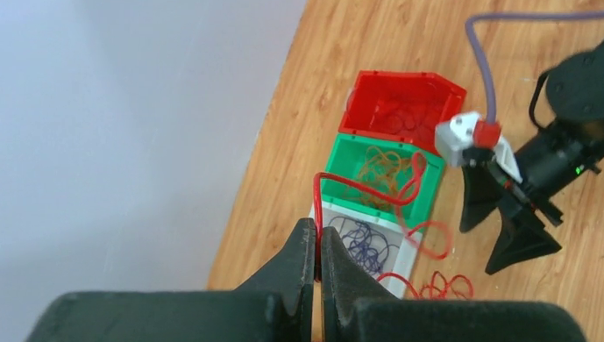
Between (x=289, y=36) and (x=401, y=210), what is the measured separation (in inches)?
20.70

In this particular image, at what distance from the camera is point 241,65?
2.693 feet

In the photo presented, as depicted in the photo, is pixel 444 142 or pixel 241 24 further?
pixel 241 24

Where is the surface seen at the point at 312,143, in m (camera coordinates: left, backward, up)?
(-0.023, -0.791, 0.057)

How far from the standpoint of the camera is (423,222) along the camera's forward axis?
22.65 inches

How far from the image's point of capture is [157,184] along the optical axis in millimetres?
723

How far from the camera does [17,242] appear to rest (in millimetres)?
569

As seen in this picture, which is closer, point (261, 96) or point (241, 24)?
point (241, 24)

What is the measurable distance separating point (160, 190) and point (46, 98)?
0.239 metres

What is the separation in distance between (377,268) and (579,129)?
15.56 inches

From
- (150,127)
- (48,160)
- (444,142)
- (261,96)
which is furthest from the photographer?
(261,96)

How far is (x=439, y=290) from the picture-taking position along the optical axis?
55.8 cm

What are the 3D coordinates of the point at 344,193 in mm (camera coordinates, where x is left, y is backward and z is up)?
(-74, -648, -39)

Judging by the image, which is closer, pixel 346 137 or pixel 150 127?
pixel 346 137

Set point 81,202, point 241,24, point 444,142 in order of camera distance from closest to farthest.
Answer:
point 444,142 → point 81,202 → point 241,24

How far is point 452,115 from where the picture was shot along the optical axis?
0.599m

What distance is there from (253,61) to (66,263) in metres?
0.526

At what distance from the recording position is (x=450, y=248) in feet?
1.873

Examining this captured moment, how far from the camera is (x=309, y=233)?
0.125 metres

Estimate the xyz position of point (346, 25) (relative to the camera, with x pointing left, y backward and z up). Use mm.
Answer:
(-99, -832, 317)

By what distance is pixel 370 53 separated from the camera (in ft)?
2.535

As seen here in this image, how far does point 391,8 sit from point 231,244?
602 millimetres

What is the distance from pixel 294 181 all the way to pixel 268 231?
11.6 centimetres
